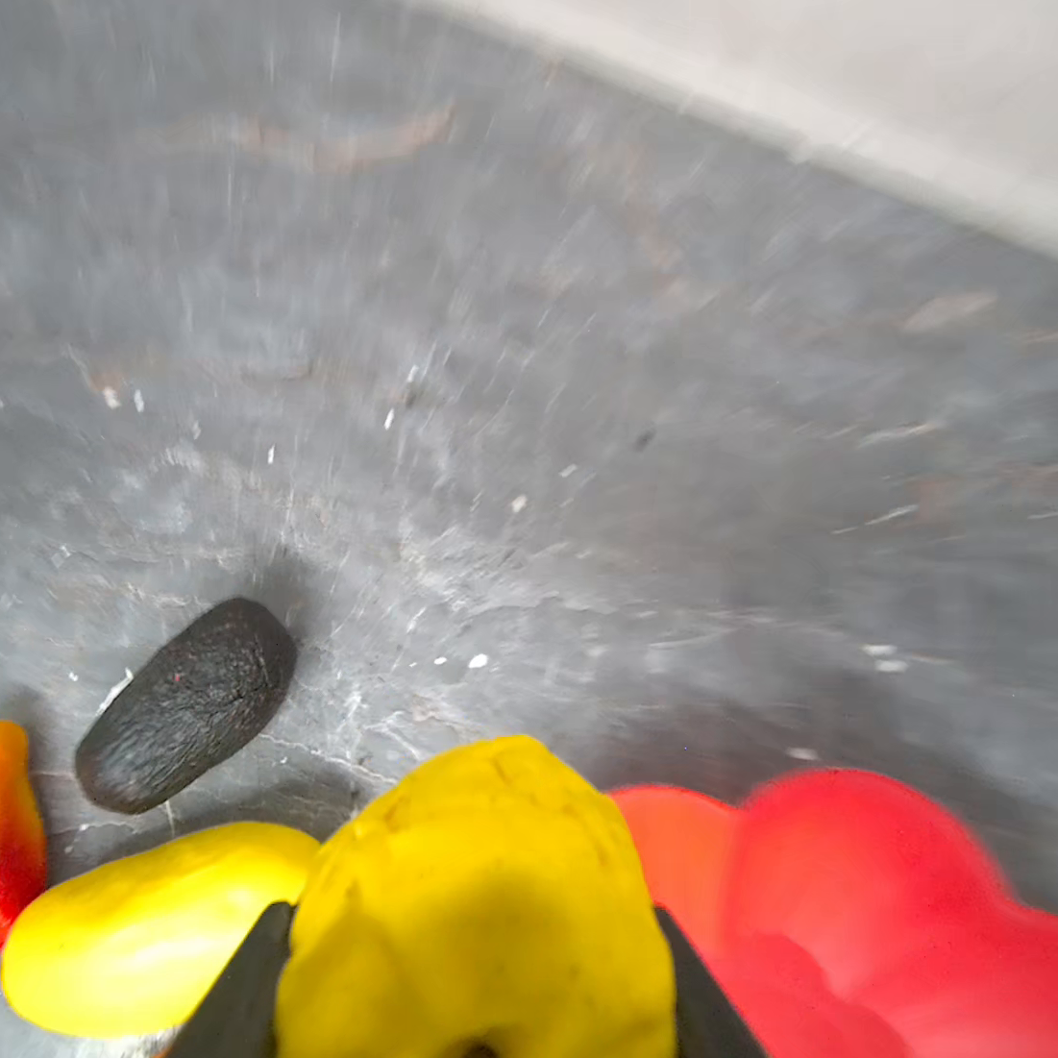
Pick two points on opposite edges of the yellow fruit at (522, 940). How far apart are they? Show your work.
Real size ≈ 4.3 cm
Endpoints: (291, 940), (664, 940)
Size in pixels = 664 - 291 = 373 px
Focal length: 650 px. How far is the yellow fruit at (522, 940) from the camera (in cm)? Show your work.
Depth = focal length · real size / size in pixels = 650 · 4.3 / 373 = 7.5 cm
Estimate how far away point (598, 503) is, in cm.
29.1
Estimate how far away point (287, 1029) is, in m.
0.07
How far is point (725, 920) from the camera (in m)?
0.23
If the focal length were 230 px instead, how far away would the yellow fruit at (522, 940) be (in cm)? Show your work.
Depth = focal length · real size / size in pixels = 230 · 4.3 / 373 = 2.7 cm
